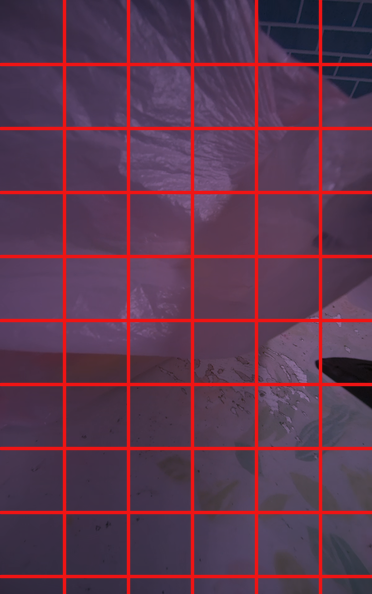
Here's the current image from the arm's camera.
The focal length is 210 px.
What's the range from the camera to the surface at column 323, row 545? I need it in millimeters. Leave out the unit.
149
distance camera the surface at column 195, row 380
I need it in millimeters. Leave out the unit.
205
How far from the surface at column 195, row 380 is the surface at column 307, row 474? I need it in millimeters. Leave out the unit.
113
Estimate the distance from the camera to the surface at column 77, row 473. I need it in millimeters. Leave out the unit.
168
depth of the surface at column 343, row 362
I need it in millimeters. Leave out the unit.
89
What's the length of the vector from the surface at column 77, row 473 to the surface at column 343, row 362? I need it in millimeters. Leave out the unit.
204
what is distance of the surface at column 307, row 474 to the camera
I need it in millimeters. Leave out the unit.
170
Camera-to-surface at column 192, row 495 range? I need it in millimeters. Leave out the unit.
162
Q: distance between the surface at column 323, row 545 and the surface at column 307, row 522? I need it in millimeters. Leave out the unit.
15
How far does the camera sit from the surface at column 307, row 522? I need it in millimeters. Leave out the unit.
155
